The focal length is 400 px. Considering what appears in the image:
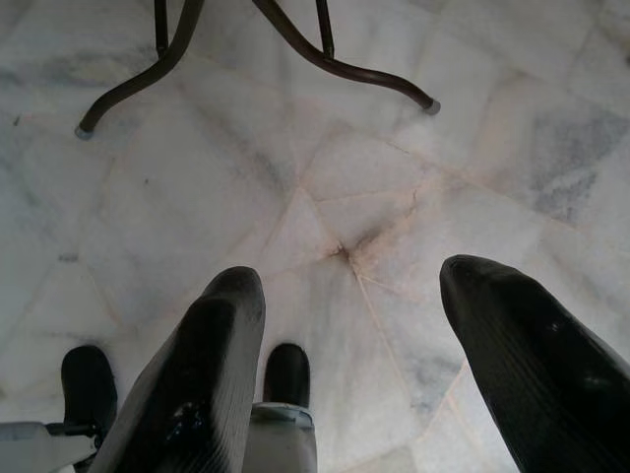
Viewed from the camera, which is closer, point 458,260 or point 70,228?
point 458,260

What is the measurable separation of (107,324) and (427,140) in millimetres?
637

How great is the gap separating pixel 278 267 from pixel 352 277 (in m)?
0.127

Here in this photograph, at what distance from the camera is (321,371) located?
639mm

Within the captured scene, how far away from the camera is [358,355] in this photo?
646 millimetres

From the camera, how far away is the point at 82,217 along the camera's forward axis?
0.682 metres

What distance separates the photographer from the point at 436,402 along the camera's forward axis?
63.4cm

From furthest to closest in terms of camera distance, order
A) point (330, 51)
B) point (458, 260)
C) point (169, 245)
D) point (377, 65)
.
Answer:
point (377, 65) → point (169, 245) → point (330, 51) → point (458, 260)

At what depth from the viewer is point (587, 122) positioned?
752 millimetres

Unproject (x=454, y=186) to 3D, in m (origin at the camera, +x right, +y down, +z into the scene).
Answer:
(0.247, -0.083, 0.708)

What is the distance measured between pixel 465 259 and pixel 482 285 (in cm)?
1.6

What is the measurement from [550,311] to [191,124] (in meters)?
0.738

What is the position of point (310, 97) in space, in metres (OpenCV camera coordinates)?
(-0.010, -0.252, 0.736)

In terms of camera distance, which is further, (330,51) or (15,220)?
(15,220)

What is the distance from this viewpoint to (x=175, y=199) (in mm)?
691

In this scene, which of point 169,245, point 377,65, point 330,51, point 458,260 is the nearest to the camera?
point 458,260

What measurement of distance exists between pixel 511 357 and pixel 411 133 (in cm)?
70.3

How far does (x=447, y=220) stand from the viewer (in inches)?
27.37

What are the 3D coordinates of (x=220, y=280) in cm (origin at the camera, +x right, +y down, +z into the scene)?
(-2.2, 1.1, 9.0)

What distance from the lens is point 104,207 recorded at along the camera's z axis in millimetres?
686

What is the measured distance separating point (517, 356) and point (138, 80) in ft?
2.185

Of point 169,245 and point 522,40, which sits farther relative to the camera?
point 522,40

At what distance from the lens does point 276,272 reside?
671 millimetres
